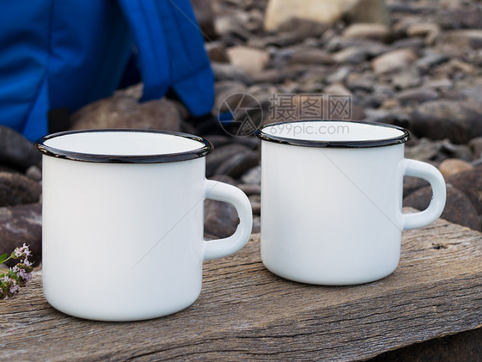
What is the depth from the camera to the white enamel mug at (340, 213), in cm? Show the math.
Opposite edges: (260, 200), (446, 200)
Real size across the view ≈ 27.9 cm
Size in pixels = 446 − 260 = 186 px
Focal length ≈ 780 px
Distance from the camera = focal length × real size ÷ size in pixels = 780 × 27.9 ÷ 186 = 117.0 cm
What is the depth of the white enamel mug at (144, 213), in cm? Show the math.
Opposite edges: (42, 224), (252, 224)
Real size across the view ≈ 27.7 cm
Size in pixels = 252 − 42 = 210 px
Distance from the camera = focal length × real size ÷ size in pixels = 780 × 27.7 ÷ 210 = 102.9 cm
